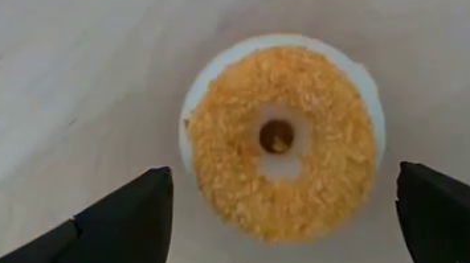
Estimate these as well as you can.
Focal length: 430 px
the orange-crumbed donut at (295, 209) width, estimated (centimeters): 5
